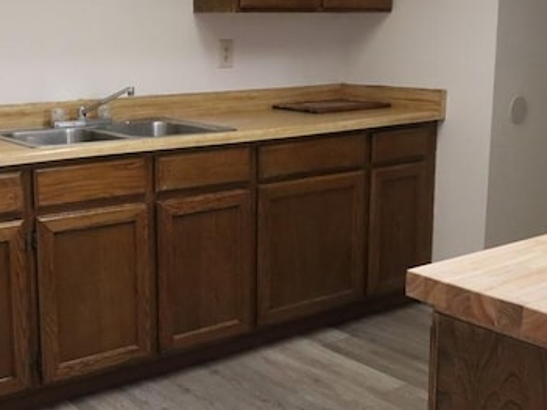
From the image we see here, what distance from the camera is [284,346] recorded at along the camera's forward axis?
3203 mm

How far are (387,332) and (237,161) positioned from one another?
100 centimetres

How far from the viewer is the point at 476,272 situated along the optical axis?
1.27 meters

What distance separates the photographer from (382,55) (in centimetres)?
382

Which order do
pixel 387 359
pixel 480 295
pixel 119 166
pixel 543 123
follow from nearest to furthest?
pixel 480 295
pixel 119 166
pixel 387 359
pixel 543 123

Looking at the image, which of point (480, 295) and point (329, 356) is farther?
point (329, 356)

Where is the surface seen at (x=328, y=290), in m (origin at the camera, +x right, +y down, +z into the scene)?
(0.22, 0.34, 3.33)

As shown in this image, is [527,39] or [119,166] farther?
[527,39]

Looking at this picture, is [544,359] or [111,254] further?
[111,254]

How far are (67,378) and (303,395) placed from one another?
791 mm

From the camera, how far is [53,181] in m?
2.46

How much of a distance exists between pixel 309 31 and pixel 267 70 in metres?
0.31

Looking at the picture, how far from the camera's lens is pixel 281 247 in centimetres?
314

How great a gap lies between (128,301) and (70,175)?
0.50 metres

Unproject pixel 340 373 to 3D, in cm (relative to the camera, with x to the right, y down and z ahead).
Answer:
(24, 60, 297)

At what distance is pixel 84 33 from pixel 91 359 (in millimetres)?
1272

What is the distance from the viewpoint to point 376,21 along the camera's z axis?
3817 mm

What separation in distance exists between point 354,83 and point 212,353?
1.61m

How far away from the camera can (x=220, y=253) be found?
2.95m

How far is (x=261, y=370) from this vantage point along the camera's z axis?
2.98 meters

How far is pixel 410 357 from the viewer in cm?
312

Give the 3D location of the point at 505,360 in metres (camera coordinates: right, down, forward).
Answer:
(0.34, 0.23, 1.24)

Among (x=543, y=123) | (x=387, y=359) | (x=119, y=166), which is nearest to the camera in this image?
(x=119, y=166)
